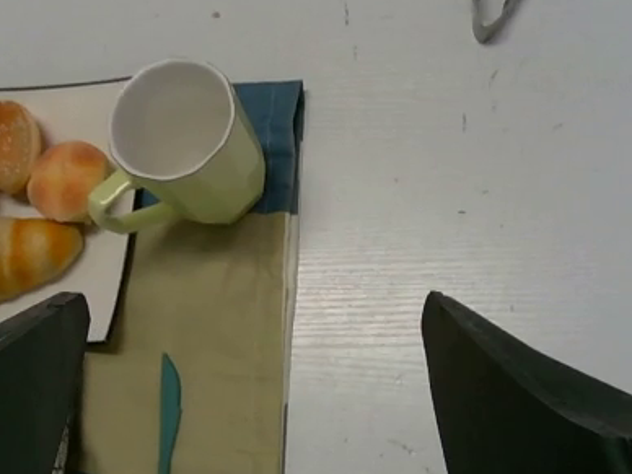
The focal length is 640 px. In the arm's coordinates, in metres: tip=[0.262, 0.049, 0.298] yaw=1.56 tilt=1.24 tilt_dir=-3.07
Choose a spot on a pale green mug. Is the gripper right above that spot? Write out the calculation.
Pale green mug: pixel (184, 144)
Spot straight below the gripper: (374, 409)
Offset right in the image: about -0.115 m
Offset up in the image: about 0.169 m
Image right, in the arm's axes = (cos(yaw), sin(yaw)) = (cos(1.56), sin(1.56)) = (0.011, 1.000)
Image up, in the arm's axes = (-sin(yaw), cos(yaw)) = (-1.000, 0.011)
Move = offset right * image right + offset up * image up = -0.115 * (0.011, 1.000) + 0.169 * (-1.000, 0.011) = (-0.170, -0.113) m
Goal = tip + move = (0.262, 0.049) + (-0.170, -0.113) = (0.092, -0.064) m
Distance to move = sqrt((-0.170)^2 + (-0.113)^2) = 0.204 m
Lined up (within 0.02 m)? 0.204 >= 0.02, so no
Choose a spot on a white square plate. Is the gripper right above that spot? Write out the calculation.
White square plate: pixel (69, 111)
Spot straight below the gripper: (374, 409)
Offset right in the image: about -0.238 m
Offset up in the image: about 0.236 m
Image right, in the arm's axes = (cos(yaw), sin(yaw)) = (cos(1.56), sin(1.56)) = (0.011, 1.000)
Image up, in the arm's axes = (-sin(yaw), cos(yaw)) = (-1.000, 0.011)
Move = offset right * image right + offset up * image up = -0.238 * (0.011, 1.000) + 0.236 * (-1.000, 0.011) = (-0.239, -0.235) m
Goal = tip + move = (0.262, 0.049) + (-0.239, -0.235) = (0.023, -0.186) m
Distance to move = sqrt((-0.239)^2 + (-0.235)^2) = 0.335 m
Lined up (within 0.02 m)? 0.335 >= 0.02, so no
